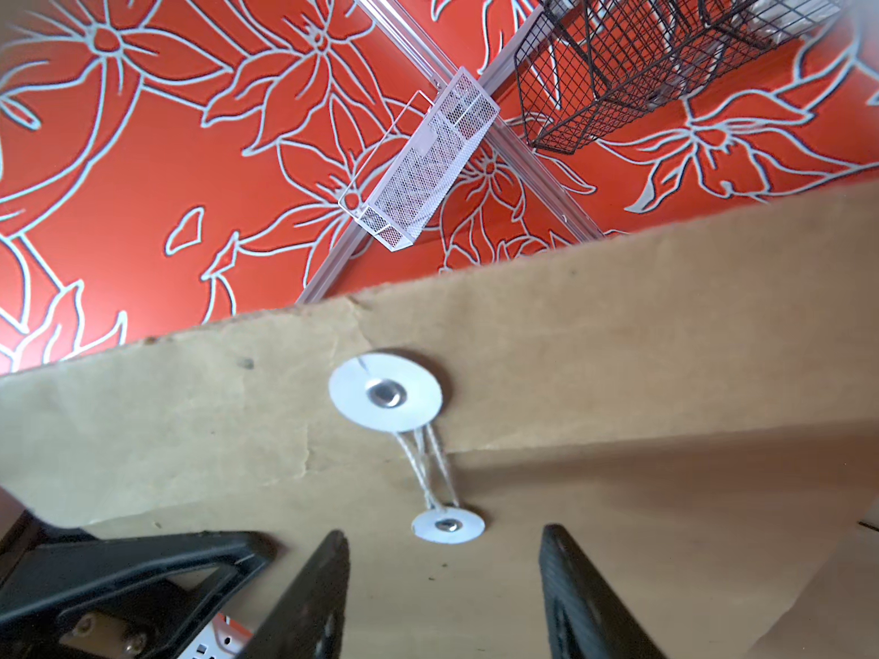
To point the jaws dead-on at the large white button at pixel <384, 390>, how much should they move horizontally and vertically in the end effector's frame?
0.016 metres to the left / 0.034 metres up
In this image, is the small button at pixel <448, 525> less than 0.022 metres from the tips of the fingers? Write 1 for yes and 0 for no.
0
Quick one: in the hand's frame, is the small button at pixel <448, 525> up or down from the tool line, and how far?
0.025 metres down
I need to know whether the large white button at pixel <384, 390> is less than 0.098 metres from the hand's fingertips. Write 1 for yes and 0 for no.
1
